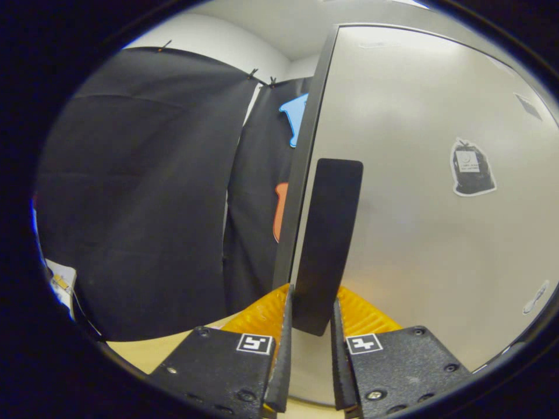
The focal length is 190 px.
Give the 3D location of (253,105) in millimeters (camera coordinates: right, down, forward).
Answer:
(-141, -535, 724)

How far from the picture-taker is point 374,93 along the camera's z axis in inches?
5.05

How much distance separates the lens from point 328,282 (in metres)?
0.105

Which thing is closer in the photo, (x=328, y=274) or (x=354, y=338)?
(x=354, y=338)

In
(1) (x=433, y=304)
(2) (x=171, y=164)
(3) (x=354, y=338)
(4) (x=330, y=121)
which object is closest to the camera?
(3) (x=354, y=338)

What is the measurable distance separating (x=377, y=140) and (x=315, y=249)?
11.0 centimetres

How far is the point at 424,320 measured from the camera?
9.1 cm

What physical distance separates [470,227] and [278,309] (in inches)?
5.91

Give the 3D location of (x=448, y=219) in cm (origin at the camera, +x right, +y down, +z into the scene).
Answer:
(12.0, 0.7, 9.4)

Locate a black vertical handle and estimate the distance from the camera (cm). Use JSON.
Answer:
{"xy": [325, 244], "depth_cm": 10.6}

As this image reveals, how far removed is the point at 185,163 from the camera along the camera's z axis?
589mm

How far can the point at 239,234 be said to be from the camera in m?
0.721

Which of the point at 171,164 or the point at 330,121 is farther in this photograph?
the point at 171,164

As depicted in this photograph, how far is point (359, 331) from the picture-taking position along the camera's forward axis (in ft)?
0.209

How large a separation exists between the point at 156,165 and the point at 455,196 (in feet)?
2.318

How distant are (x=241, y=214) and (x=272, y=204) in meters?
0.142

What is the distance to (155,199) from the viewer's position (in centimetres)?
53.2

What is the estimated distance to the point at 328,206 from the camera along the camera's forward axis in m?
0.106
